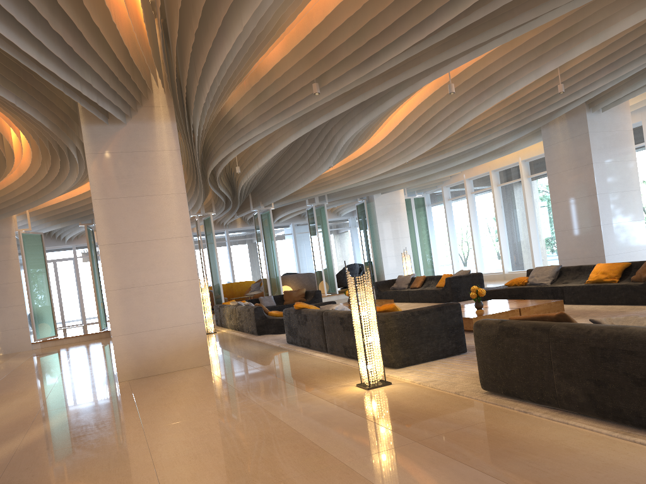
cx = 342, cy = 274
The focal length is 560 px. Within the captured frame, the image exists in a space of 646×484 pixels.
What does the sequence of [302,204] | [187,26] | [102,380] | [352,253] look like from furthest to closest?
[352,253]
[302,204]
[102,380]
[187,26]

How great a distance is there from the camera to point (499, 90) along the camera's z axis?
29.4 feet

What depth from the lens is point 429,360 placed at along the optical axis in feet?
19.4

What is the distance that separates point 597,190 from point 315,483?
10077mm

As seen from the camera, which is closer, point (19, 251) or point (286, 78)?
point (286, 78)

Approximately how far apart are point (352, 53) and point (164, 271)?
388 cm

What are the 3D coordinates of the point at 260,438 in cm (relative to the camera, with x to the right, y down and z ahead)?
(-59, 118, 402)

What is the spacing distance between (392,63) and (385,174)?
9.15 m

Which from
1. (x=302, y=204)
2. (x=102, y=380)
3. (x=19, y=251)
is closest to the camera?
(x=102, y=380)

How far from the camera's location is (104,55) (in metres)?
6.21

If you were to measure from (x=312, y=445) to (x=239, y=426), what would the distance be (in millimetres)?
967

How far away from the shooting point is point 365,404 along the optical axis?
4589mm

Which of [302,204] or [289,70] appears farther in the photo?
[302,204]

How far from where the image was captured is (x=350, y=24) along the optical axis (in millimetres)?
6389

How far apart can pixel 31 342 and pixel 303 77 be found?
41.2 feet

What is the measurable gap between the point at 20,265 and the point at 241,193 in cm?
659

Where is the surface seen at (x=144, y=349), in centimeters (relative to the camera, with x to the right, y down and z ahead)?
(-274, 104, 774)

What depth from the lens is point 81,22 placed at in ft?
17.9

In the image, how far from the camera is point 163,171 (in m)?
7.93

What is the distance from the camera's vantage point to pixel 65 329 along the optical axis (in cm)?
2103

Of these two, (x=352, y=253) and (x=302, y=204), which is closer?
(x=302, y=204)

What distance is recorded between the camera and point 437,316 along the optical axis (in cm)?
596

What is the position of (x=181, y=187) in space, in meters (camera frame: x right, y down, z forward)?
(-2.31, -1.25, 8.02)
